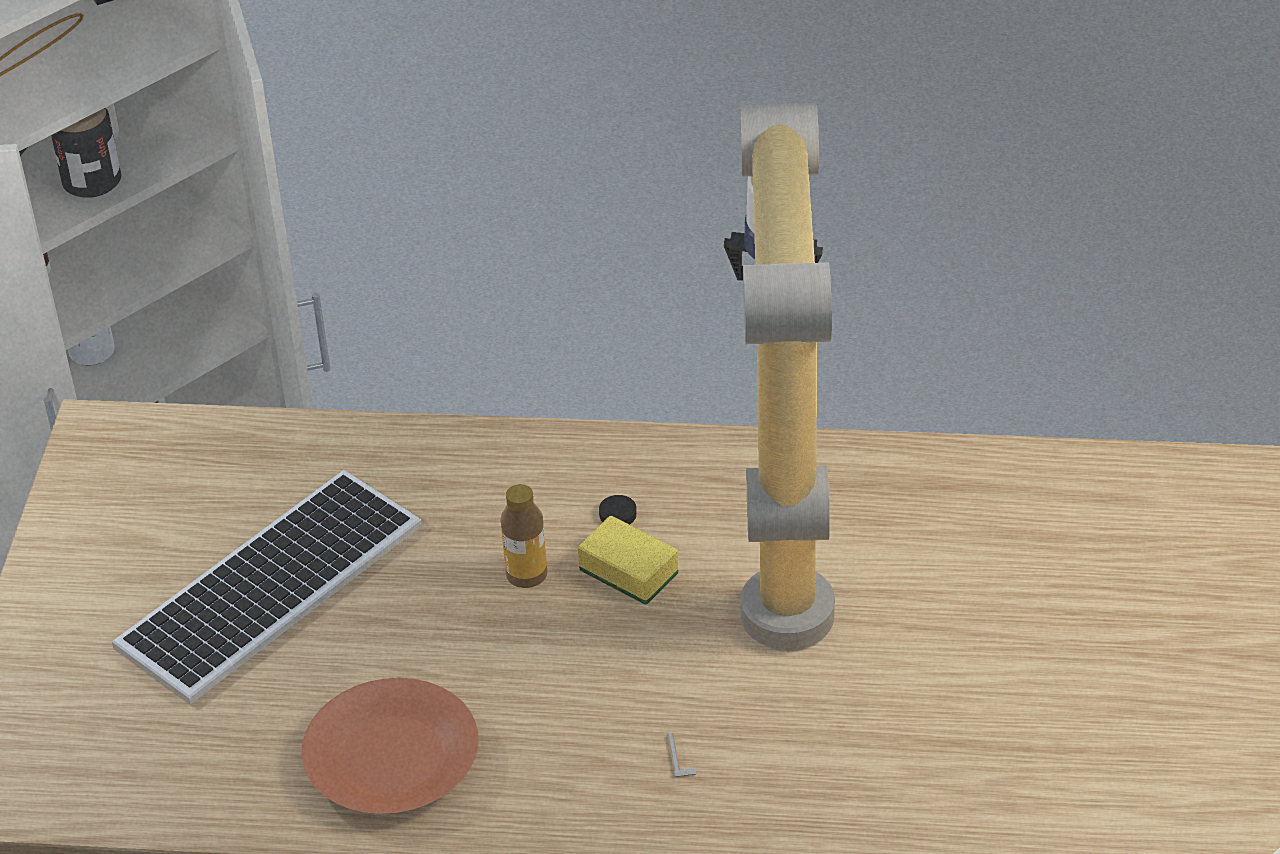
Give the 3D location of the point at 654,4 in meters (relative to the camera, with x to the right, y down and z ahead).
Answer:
(0.028, -0.811, 5.446)

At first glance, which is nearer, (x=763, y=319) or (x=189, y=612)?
(x=763, y=319)

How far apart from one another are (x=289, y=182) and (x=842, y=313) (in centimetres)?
104.8

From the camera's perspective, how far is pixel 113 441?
11.194ft

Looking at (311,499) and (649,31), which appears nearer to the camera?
(311,499)

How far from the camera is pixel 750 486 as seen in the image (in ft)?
9.87

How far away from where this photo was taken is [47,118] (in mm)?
3976

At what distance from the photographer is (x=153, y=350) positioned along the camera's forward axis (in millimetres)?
4454

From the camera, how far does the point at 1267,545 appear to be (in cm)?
321.6

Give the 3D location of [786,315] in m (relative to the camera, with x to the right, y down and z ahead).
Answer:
(0.146, -0.111, 2.821)

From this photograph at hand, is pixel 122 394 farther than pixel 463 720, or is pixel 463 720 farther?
pixel 122 394

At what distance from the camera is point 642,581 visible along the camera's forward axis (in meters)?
3.16

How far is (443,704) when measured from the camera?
3.07m

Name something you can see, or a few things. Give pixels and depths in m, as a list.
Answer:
- bottle (523, 538): 3.155 m
- hex key (675, 759): 3.011 m

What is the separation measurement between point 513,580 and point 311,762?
339 mm

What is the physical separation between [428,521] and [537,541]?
0.18 metres

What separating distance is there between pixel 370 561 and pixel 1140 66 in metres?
2.49

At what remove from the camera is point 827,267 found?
283.7cm
